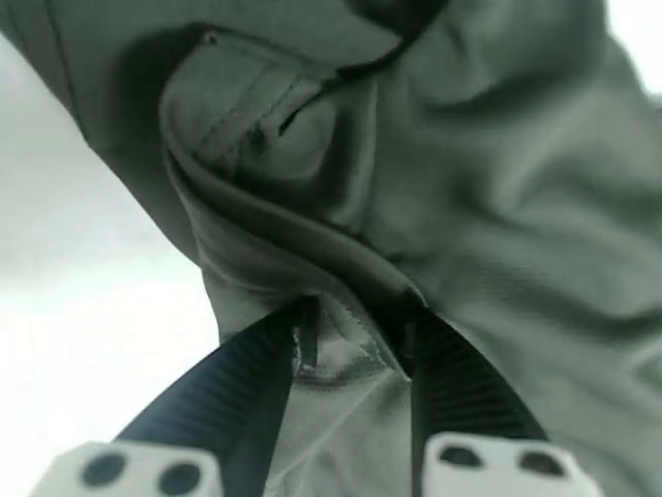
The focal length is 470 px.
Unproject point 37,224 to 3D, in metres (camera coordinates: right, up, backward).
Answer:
(-0.078, 0.006, -0.121)

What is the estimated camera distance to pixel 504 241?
12.1cm

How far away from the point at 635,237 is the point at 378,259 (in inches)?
2.67

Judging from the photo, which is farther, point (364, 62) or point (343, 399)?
point (343, 399)

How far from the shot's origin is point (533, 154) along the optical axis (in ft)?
0.36

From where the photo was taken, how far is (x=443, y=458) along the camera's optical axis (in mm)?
75

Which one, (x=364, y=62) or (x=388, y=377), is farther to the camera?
(x=388, y=377)

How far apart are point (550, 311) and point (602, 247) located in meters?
0.02

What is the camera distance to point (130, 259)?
0.415ft

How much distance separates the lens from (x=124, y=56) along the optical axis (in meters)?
0.10

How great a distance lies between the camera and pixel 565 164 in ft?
0.38

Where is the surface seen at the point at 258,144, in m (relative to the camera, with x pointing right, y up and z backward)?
(-0.020, 0.025, -0.111)

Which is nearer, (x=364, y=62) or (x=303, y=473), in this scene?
(x=364, y=62)

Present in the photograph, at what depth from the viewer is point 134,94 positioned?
0.353ft

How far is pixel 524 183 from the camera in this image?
0.377ft

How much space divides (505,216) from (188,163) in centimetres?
7.9

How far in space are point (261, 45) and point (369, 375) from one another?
0.302 feet

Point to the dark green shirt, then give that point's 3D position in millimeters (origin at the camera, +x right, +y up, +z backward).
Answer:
(465,156), at (30, 22, -111)
